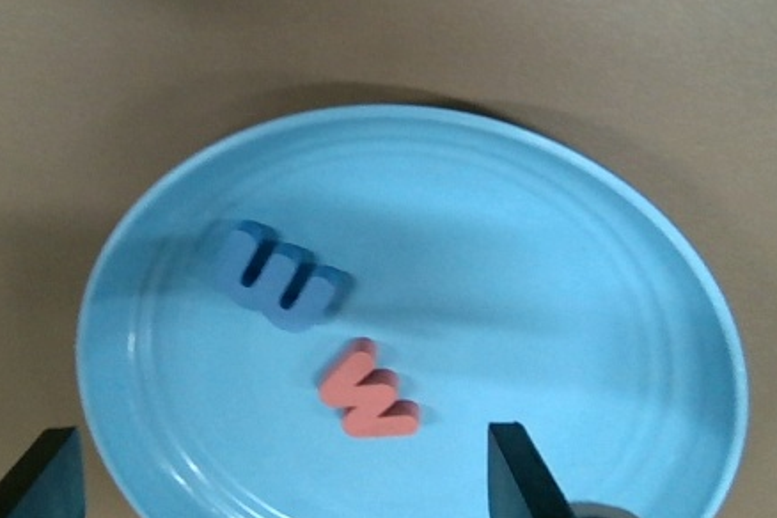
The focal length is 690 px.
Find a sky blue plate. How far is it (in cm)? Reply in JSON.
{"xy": [527, 291], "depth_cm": 20.6}
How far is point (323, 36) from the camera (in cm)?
19.0
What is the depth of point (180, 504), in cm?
24.3
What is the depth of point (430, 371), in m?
0.221
